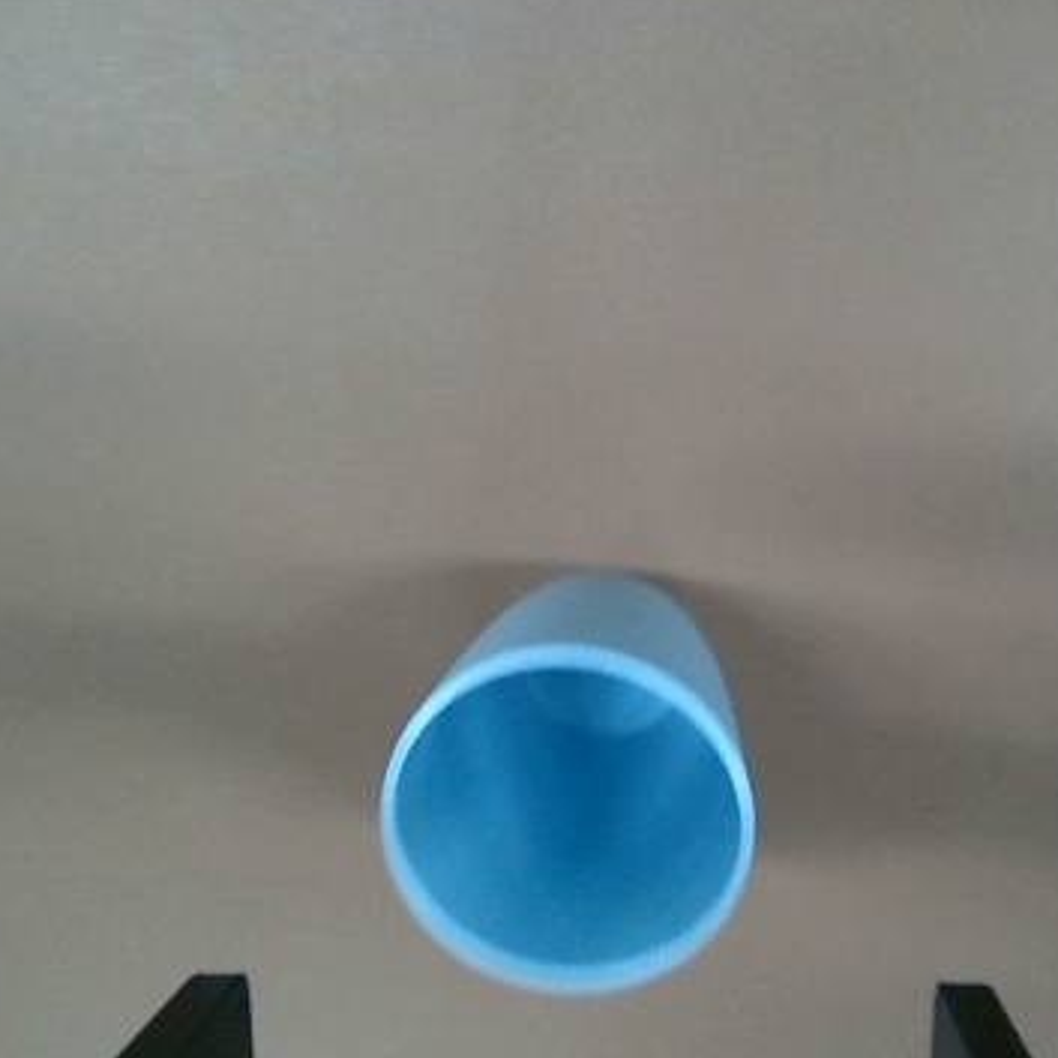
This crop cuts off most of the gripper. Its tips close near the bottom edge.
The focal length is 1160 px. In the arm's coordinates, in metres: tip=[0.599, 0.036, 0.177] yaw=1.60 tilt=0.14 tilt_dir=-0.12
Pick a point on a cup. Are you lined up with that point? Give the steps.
Cup: at (621, 858)
Where the gripper would land: (647, 637)
Error right in the picture ≈ -0.006 m
Error up in the picture ≈ -0.043 m
Picture right, in the arm's axes = (cos(yaw), sin(yaw)) = (cos(1.60), sin(1.60)) = (-0.029, 1.000)
Picture up, in the arm's axes = (-sin(yaw), cos(yaw)) = (-1.000, -0.029)
Move = error right × picture right + error up × picture up = -0.006 × (-0.029, 1.000) + (-0.043) × (-1.000, -0.029) = (0.043, -0.005) m
Target = tip + move = (0.599, 0.036) + (0.043, -0.005) = (0.642, 0.031) m
Length of the move = √(0.043² + (-0.005)²) = 0.043 m
Lined up (within 0.02 m)? 0.043 ≥ 0.02, so no
